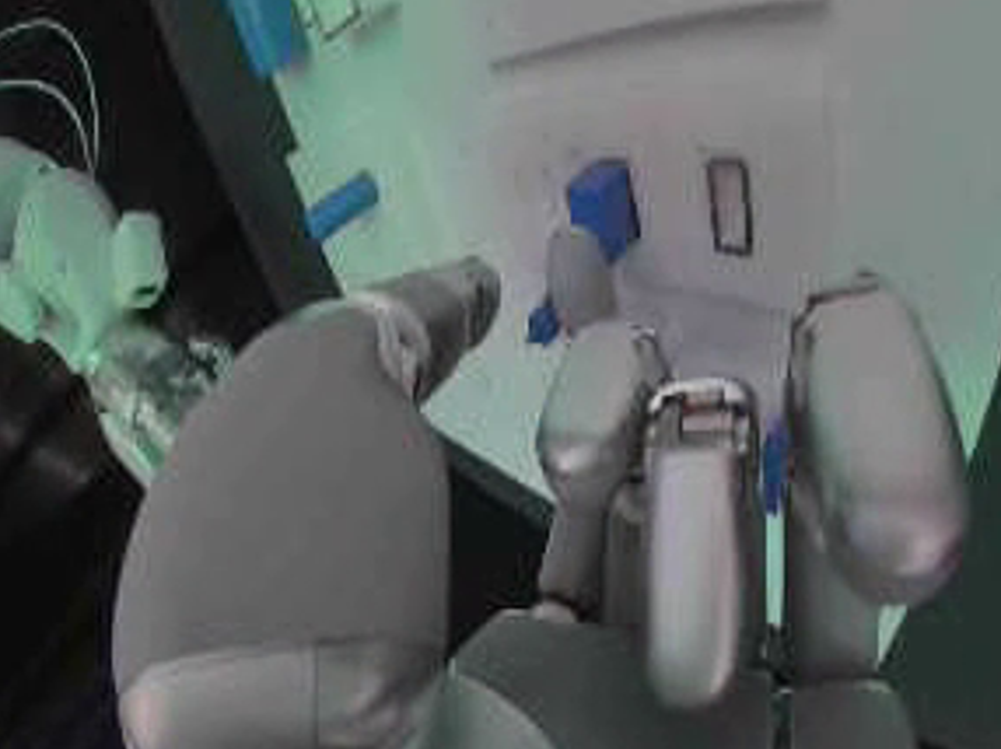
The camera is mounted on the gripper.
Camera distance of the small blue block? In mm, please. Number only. 132
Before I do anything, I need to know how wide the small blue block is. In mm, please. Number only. 27
